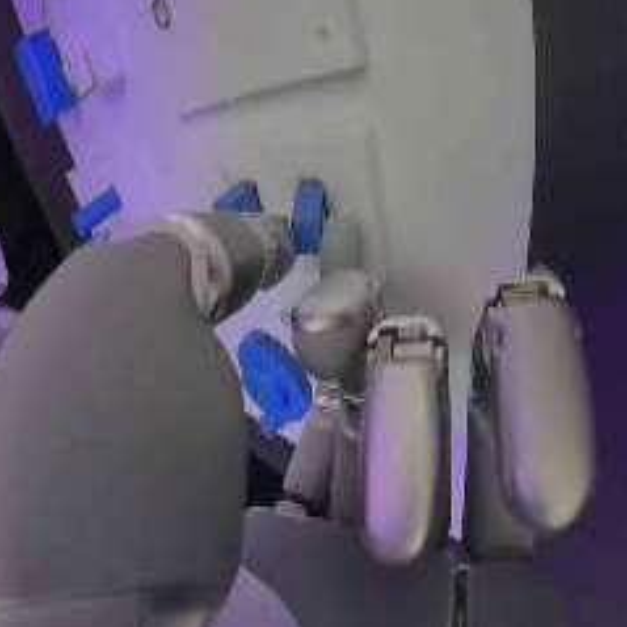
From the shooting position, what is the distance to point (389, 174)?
0.12 metres

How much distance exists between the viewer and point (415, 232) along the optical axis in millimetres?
126

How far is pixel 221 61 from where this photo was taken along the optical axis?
0.12 metres

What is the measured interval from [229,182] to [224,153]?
0.01m

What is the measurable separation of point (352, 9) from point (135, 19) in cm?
11.6

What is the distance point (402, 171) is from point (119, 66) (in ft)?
0.56

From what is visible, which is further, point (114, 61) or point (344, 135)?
point (114, 61)

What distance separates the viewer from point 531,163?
0.09 m

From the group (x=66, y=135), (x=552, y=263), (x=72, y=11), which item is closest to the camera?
(x=552, y=263)

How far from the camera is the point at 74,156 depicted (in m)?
0.28

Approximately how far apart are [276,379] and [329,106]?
14.2 cm

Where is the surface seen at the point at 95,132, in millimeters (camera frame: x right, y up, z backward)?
(-167, 114, -228)

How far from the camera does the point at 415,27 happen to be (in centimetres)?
8.8

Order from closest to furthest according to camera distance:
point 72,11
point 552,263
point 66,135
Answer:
point 552,263 < point 72,11 < point 66,135

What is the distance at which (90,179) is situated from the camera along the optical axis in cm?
26.5

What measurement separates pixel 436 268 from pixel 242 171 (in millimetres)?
90

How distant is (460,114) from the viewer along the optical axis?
9.5 cm

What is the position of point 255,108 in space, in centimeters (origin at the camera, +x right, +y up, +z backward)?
(-2.3, 6.8, -13.7)

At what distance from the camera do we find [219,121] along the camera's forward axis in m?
0.15

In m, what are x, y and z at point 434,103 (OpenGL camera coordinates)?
(0.038, 0.050, -0.098)

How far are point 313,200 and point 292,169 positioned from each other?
0.01 meters

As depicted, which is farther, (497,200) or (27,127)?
(27,127)

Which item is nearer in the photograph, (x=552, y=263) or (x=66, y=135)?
(x=552, y=263)
